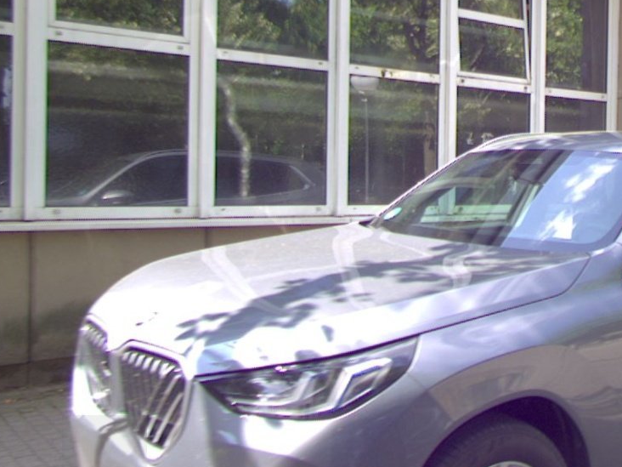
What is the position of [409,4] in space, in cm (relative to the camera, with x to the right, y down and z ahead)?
(90, -198, 749)

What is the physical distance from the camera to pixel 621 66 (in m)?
8.70

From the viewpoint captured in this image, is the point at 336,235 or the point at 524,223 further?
the point at 524,223

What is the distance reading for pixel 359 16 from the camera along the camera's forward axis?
7.29 meters

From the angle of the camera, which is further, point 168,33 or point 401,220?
point 168,33

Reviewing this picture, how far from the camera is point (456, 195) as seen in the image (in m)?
4.00

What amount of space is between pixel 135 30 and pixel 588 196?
3.46 m

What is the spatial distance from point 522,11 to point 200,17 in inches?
136

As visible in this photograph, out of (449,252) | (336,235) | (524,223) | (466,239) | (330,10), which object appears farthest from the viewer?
(330,10)

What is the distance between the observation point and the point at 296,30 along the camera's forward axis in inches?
335

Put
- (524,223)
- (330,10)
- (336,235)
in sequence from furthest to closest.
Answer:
(330,10) > (524,223) > (336,235)

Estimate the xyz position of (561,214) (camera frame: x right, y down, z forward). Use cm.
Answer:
(147, -10, 480)

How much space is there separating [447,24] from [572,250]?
4956 millimetres

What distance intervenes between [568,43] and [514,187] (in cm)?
587

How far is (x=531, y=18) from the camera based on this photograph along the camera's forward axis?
26.7ft

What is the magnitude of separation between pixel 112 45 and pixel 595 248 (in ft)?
13.7

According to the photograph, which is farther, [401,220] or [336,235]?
[401,220]

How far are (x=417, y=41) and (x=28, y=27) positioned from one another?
330cm

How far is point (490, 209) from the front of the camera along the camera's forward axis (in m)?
3.61

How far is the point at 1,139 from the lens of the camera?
19.2 ft

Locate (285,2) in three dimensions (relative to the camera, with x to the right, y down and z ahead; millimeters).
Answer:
(-193, -1850, 7104)

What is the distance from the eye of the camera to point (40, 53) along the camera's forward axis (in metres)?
5.93

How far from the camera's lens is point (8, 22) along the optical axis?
5.83m
